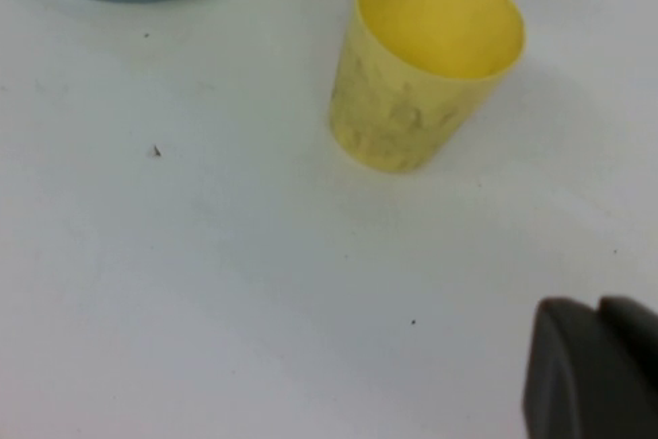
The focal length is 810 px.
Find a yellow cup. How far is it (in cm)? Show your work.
Location: (436, 30)
Endpoints: (355, 6), (471, 113)
Size in pixels = √((471 - 355)² + (113 - 6)²) = 158 px
Physical size ≈ 7.0 cm
Distance = focal length × physical size / size in pixels = 810 × 7.0 / 158 = 35.9 cm
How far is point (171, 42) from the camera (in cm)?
42.7
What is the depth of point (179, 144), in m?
0.389
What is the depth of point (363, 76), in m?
0.352
